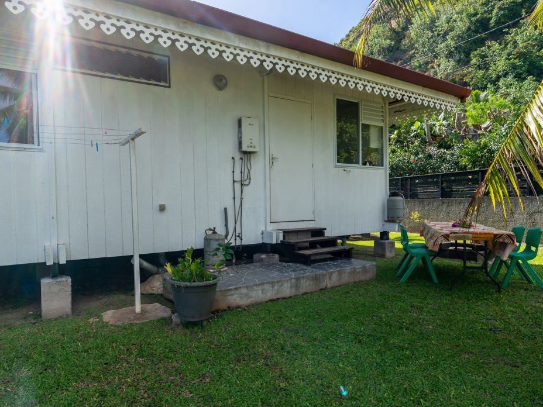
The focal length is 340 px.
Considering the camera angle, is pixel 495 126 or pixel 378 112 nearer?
pixel 378 112

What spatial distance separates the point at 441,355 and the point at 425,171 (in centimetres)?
1114

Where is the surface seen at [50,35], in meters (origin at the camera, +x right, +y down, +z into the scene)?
(-2.38, -1.80, 3.57)

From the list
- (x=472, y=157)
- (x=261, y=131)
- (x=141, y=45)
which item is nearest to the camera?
(x=141, y=45)

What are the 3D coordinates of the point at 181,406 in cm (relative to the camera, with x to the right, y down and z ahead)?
(-53, 118, 194)

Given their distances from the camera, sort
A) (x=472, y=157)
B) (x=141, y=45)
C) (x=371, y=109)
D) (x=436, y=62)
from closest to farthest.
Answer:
(x=141, y=45), (x=371, y=109), (x=472, y=157), (x=436, y=62)

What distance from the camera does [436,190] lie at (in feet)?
33.9

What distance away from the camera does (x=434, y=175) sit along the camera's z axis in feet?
33.9

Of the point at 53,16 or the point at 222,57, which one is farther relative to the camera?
the point at 222,57

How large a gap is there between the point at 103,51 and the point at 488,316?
4.99 meters

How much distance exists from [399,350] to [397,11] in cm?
419

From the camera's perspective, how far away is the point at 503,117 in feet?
43.9

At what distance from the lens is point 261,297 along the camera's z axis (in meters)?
3.79

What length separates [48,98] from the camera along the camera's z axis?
3.48 meters

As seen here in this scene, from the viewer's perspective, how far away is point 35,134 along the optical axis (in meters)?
3.43

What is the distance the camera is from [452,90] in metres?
6.26

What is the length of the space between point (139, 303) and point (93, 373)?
1108mm

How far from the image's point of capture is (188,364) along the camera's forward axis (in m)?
2.42

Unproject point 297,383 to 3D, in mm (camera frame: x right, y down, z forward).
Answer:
(164, 1176, 2239)

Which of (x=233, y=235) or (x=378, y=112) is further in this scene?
(x=378, y=112)

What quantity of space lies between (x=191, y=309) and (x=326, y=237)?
9.10ft

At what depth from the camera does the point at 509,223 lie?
28.4 ft

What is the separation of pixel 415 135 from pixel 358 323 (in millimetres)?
13669
